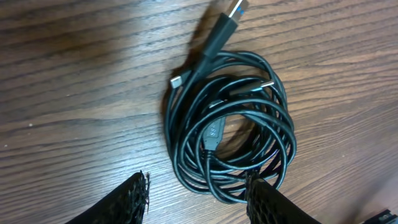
Query: Must the end effector translate rightward to align with the stiff plug located at (217, 37)?
Options: Yes | No
Result: Yes
Query: How much further along its pointing direction must the tool tip go to reach the level of the stiff plug located at (217, 37)?
Options: 5.4 centimetres | 9.1 centimetres
Result: 5.4 centimetres
